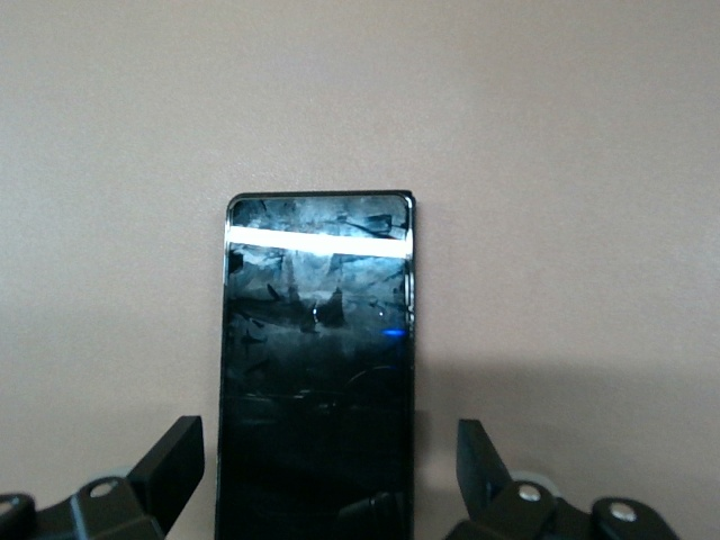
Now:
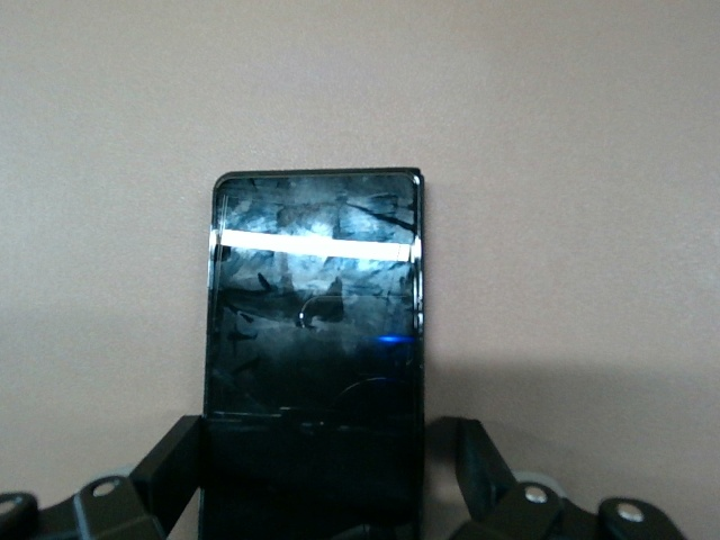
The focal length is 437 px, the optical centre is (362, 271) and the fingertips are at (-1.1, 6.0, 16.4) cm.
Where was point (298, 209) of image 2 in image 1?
[303, 227]
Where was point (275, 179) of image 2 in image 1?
[282, 200]
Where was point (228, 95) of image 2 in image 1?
[233, 106]
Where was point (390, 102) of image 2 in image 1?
[386, 129]
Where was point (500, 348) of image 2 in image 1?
[483, 351]
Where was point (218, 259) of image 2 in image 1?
[232, 271]
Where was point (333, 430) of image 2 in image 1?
[335, 424]
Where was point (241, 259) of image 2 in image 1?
[252, 271]
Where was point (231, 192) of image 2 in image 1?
[243, 212]
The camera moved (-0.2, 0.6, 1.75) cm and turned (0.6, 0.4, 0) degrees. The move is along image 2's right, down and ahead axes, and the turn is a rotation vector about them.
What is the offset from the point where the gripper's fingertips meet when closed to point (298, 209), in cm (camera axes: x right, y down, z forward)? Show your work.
In image 1: (303, 227)
Lens distortion: small
Corrected for the turn = (303, 227) rotated by (-0.6, -0.4, 0) degrees = (300, 232)
Shift in y = 232 − 209 = 23 px
Pixels from centre = 232 − 271 = -39 px
Depth = (focal length × move down − pixels from centre × move ahead) / shift = (437 × 0.6 − (-39) × 1.75) / 23 = (262.2 − (-68.25)) / 23 = 330.45 / 23 = 14.4 cm
Right of the camera = (x − centre x) × depth / focal length = (298 − 362) × 14.4 / 437 = -2.1 cm
Down from the camera = (y − centre y) × depth / focal length = (209 − 271) × 14.4 / 437 = -2.0 cm
Offset = (right, down, depth) − fingertips = (-2.1, -2.0, 14.4) − (-1.1, 6.0, 16.4) = (-1.0, -8.0, -2.0) cm
Would closing now pinch that exact spot? no
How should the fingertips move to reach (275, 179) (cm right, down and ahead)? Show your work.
In image 1: (282, 200)
Lens distortion: small
Corrected for the turn = (282, 200) rotated by (-0.6, -0.4, 0) degrees = (279, 205)
Shift in y = 205 − 179 = 26 px
Pixels from centre = 205 − 271 = -66 px
Depth = (focal length × move down − pixels from centre × move ahead) / shift = (437 × 0.6 − (-66) × 1.75) / 26 = (262.2 − (-115.5)) / 26 = 377.7 / 26 = 14.5 cm
Right of the camera = (x − centre x) × depth / focal length = (275 − 362) × 14.5 / 437 = -2.9 cm
Down from the camera = (y − centre y) × depth / focal length = (179 − 271) × 14.5 / 437 = -3.1 cm
Offset = (right, down, depth) − fingertips = (-2.9, -3.1, 14.5) − (-1.1, 6.0, 16.4) = (-1.8, -9.1, -1.9) cm
Would closing now pinch that exact spot? no
